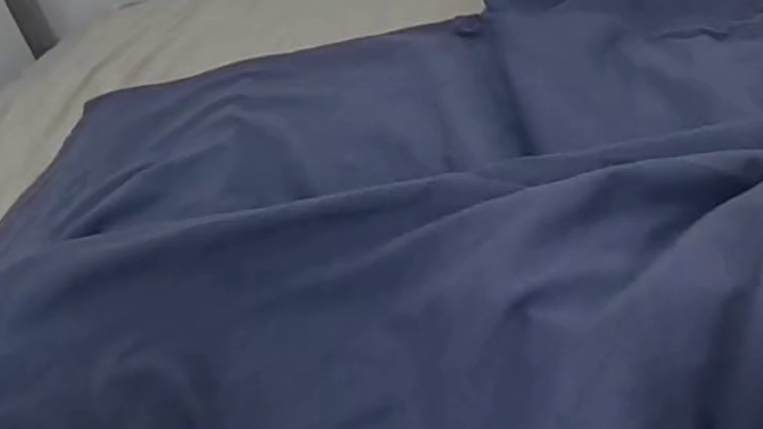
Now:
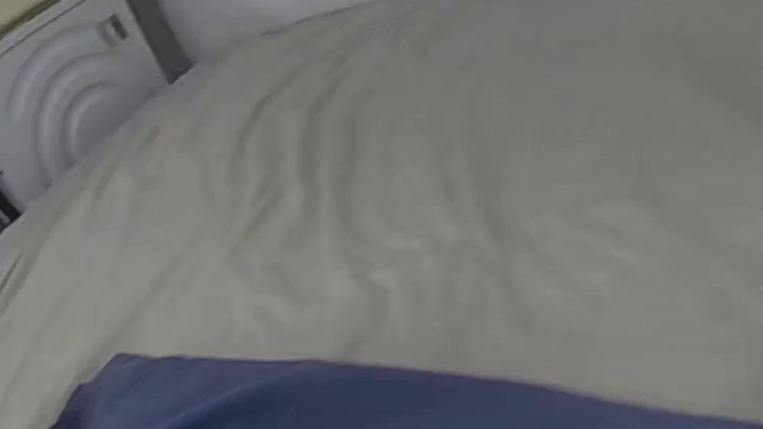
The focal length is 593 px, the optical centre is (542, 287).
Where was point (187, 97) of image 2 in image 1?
[42, 73]
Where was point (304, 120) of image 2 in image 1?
[127, 82]
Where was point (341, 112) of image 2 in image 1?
[161, 70]
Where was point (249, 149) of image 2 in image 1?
[73, 116]
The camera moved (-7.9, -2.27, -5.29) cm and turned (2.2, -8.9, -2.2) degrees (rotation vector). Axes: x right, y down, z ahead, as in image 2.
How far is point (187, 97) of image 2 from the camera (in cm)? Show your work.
Same point in image 1: (42, 73)
Lens distortion: too large to triangulate
Depth by eye ≈ 99.0 cm
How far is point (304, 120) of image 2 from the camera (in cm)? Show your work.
Same point in image 1: (127, 82)
Lens distortion: too large to triangulate
Depth by eye ≈ 65.0 cm
